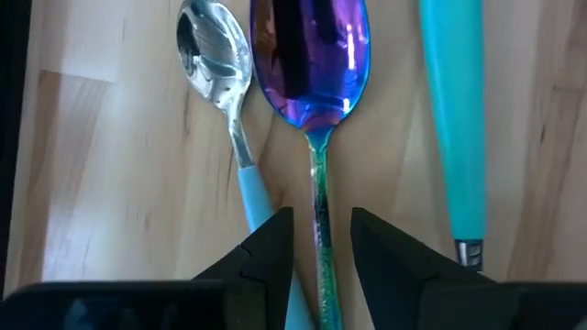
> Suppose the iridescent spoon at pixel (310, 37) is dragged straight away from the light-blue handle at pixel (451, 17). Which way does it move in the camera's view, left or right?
left
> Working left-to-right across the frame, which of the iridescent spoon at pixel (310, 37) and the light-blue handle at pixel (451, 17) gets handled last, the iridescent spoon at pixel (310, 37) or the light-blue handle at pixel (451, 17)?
the light-blue handle
